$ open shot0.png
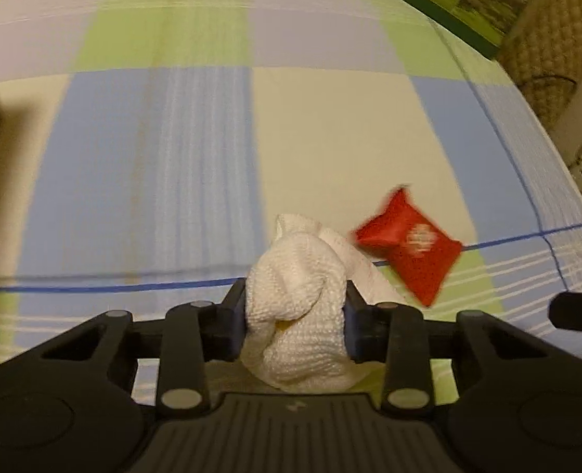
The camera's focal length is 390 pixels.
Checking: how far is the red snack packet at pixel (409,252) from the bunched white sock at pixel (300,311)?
107 millimetres
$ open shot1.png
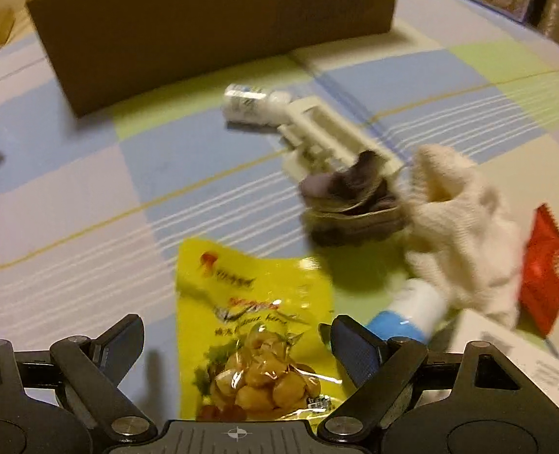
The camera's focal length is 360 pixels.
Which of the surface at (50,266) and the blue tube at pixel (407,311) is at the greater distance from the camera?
the surface at (50,266)
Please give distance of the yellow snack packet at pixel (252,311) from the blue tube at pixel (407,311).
71 millimetres
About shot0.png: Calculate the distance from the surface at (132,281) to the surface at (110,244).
26 millimetres
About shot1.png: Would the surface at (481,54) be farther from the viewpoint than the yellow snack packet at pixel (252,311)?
yep
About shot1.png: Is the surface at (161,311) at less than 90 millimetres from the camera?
nope
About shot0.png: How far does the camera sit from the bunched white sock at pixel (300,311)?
125 millimetres
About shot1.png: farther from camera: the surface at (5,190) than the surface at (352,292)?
yep
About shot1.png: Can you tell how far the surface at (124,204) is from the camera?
209 millimetres
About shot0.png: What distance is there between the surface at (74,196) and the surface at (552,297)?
327 millimetres
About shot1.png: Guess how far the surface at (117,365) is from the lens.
97 millimetres
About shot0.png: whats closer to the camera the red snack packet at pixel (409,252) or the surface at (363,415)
the surface at (363,415)
